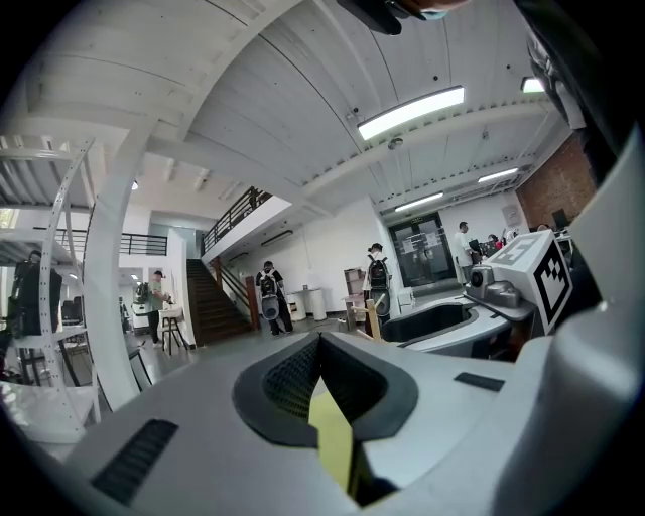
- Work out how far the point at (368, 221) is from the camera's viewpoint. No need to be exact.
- 127 in.
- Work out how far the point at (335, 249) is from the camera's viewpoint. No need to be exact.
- 144 in.
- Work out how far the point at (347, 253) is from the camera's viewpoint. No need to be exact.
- 137 in.
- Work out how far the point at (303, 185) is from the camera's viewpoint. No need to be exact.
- 102 in.
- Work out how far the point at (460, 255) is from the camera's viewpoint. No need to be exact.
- 108 in.
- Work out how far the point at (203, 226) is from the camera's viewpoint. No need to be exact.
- 250 in.
